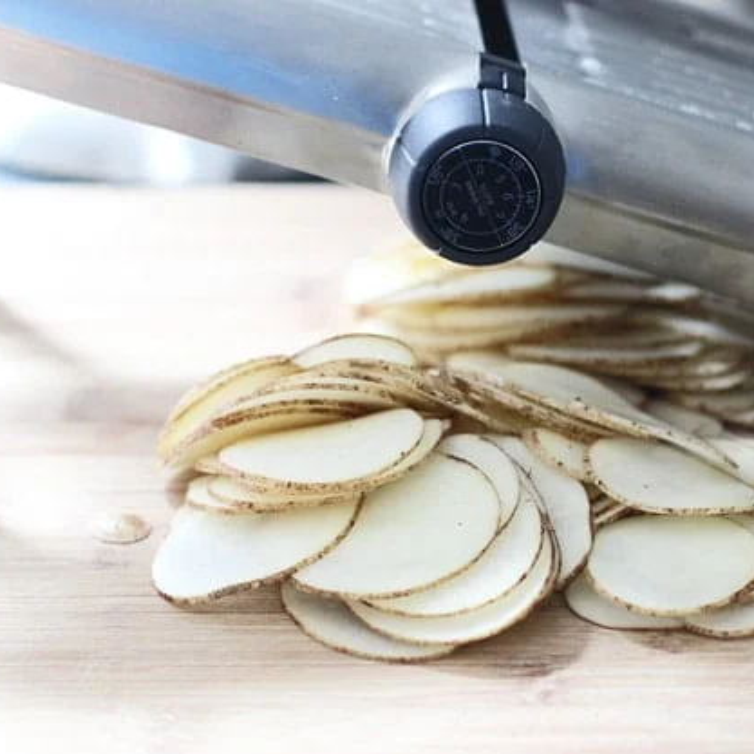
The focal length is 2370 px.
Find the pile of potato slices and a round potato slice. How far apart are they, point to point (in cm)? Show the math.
Pile of potato slices: pixel (483, 501), depth ~ 70.3 cm
Round potato slice: pixel (411, 534), depth ~ 69.7 cm
Difference across the image ~ 2.3 cm
Depth difference = 70.3 - 69.7 = 0.6 cm
Distance = sqrt(difference across the image**2 + depth difference**2) = sqrt(2.3**2 + 0.6**2) = 2.4 cm
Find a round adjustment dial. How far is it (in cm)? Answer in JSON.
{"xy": [481, 196], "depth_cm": 67.9}
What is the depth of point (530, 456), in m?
0.74
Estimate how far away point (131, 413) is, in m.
0.79
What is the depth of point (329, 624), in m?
0.69
